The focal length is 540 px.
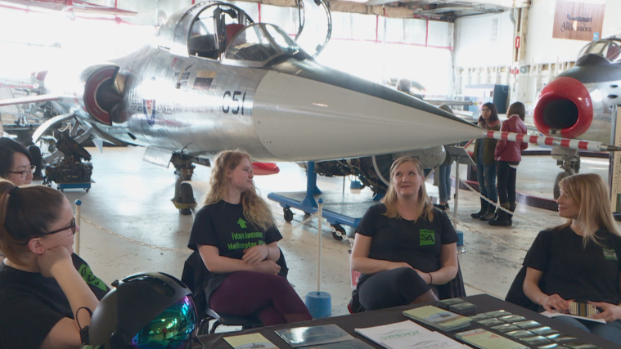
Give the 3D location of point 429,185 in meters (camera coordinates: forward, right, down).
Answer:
(10.77, 2.40, 0.21)

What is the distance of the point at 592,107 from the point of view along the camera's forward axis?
5.73 m

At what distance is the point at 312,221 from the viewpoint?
6.71 meters

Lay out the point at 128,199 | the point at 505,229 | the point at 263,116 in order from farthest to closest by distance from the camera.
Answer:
1. the point at 128,199
2. the point at 505,229
3. the point at 263,116

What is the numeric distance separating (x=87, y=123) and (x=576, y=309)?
236 inches

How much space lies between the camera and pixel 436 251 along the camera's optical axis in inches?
119

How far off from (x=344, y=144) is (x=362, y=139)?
0.50ft

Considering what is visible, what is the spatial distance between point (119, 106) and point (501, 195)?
472 cm

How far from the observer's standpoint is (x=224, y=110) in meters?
4.27

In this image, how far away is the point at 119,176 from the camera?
10203 mm

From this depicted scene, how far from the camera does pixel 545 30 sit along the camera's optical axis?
20.3 meters

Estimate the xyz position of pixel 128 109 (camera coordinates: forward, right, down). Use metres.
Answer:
(5.56, -1.89, -0.68)

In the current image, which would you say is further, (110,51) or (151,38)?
(110,51)

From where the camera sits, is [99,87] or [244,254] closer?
[244,254]

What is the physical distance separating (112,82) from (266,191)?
3806 mm

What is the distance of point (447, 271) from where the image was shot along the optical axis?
9.67ft

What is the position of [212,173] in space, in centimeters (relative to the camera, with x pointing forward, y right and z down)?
(309, -57, 0)

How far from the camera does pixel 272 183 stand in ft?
33.3

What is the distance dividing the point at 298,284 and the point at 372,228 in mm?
1550

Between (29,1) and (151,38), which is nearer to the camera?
(151,38)

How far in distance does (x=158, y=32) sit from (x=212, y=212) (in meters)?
3.20

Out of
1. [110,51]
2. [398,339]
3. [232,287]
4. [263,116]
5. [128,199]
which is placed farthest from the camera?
[110,51]

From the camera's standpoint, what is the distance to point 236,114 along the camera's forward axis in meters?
4.15
